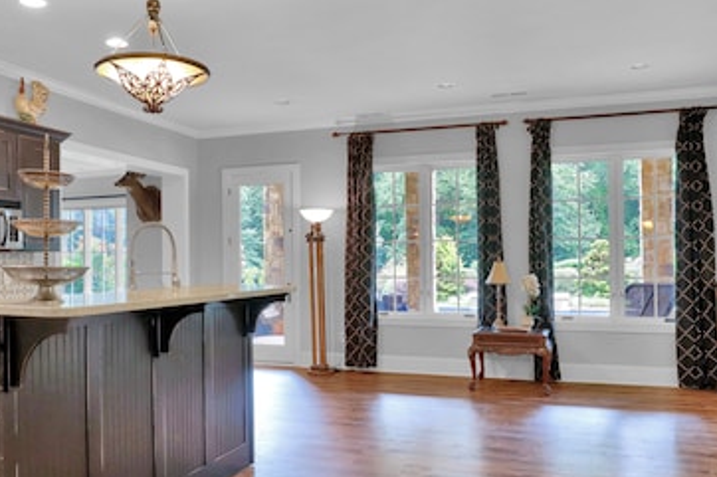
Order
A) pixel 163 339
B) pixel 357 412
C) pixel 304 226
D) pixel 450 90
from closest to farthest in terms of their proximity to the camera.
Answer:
1. pixel 163 339
2. pixel 357 412
3. pixel 450 90
4. pixel 304 226

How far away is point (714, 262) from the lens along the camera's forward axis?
615cm

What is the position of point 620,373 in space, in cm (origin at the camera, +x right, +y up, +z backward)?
(248, -129, -640)

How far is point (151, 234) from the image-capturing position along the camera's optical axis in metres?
8.96

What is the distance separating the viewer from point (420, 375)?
689 centimetres

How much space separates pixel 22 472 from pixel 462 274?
5252mm

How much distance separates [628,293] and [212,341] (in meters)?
4.45

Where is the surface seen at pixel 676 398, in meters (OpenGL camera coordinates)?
(2.67, -1.36, -5.72)

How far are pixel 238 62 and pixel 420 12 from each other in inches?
63.4

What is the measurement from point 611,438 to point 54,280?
3677 millimetres

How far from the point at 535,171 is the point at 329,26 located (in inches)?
116

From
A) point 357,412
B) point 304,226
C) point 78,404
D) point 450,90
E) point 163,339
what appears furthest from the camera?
point 304,226

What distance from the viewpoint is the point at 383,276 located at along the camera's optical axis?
23.6 ft

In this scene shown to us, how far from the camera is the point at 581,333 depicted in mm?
6532

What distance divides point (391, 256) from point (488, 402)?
2.17 meters

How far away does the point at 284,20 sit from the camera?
437 cm

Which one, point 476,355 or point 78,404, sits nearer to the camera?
point 78,404

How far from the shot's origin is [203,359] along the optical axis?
133 inches

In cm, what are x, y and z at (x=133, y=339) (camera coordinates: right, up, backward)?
(-98, -44, -282)

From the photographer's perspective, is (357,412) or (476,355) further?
(476,355)

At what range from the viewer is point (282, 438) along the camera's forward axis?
440 centimetres

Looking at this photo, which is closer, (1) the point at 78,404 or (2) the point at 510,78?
(1) the point at 78,404

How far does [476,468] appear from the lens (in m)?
3.76
